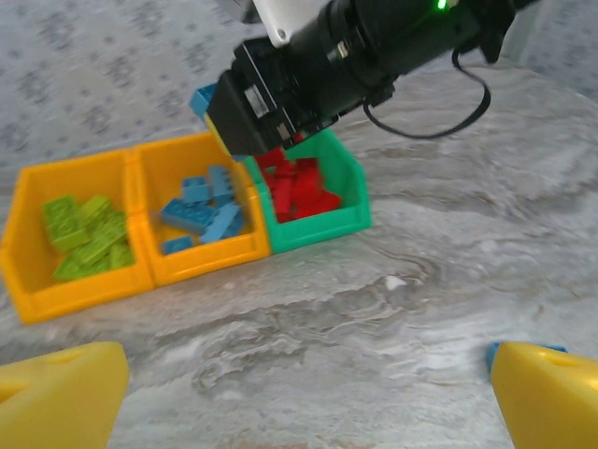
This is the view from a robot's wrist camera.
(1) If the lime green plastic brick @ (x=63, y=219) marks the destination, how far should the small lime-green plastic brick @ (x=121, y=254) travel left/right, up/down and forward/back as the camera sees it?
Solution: Left by 62 mm / up by 39 mm / back by 4 mm.
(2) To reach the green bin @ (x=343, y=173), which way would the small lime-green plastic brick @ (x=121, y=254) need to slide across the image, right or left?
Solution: Right.
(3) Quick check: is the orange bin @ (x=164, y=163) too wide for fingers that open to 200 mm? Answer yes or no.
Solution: No.
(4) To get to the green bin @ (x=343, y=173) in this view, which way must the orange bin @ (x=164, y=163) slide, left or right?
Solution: Right.
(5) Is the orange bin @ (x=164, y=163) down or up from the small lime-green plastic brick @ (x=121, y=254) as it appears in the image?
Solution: Up.
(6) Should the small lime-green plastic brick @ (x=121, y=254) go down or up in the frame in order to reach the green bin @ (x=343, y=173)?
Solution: Up.
